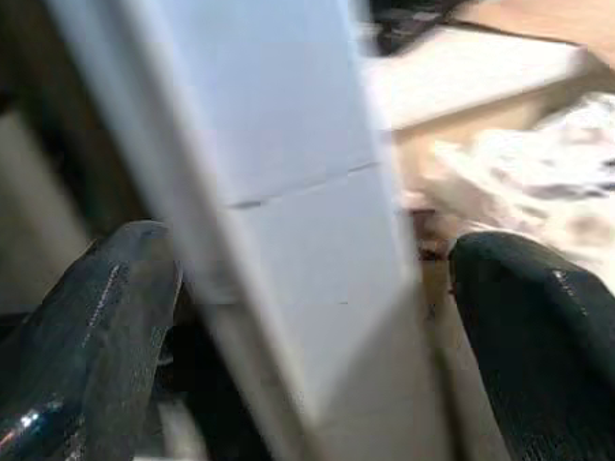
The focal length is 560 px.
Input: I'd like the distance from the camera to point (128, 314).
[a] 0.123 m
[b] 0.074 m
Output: b
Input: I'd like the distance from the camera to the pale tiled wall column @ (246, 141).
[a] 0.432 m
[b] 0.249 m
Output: a
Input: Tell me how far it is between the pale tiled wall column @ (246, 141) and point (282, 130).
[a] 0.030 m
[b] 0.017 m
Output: a
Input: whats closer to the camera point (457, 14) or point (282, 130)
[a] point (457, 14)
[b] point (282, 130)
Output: b
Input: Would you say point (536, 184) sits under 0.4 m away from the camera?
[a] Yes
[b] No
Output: b
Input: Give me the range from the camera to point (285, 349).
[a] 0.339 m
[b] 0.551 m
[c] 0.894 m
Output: b
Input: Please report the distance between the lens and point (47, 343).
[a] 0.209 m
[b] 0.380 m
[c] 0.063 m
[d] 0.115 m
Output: c
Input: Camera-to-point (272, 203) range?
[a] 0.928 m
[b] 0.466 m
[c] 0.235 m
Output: b
